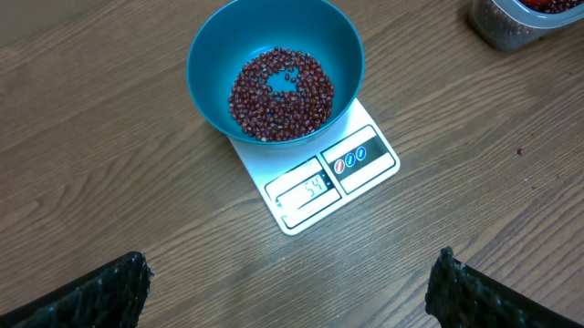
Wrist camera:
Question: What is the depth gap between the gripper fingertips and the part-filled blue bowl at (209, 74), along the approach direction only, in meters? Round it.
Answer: 0.25 m.

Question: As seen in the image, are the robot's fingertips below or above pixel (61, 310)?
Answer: Above.

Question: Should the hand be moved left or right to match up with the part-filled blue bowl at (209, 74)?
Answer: Left.

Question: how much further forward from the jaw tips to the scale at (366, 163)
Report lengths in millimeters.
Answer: 226 mm.

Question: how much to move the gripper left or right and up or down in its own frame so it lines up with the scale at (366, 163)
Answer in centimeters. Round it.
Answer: Right by 8 cm; down by 7 cm.

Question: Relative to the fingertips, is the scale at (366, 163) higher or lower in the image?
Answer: Higher.

